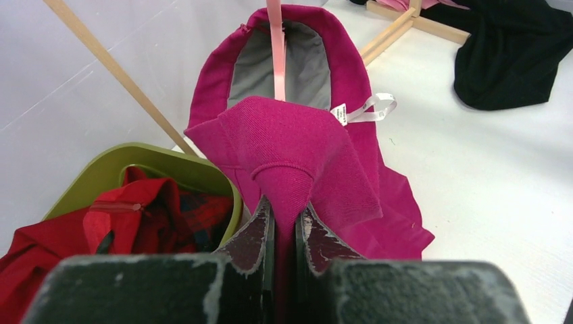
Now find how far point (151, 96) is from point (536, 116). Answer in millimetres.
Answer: It's about 707 millimetres.
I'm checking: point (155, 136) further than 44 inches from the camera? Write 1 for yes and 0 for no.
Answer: 0
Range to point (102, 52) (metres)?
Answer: Somewhere near 0.296 metres.
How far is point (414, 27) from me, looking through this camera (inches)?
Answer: I'd estimate 27.4 inches.
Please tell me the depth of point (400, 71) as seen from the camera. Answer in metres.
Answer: It's about 0.634 metres away.
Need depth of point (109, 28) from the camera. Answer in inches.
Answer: It's roughly 18.1 inches from the lens.
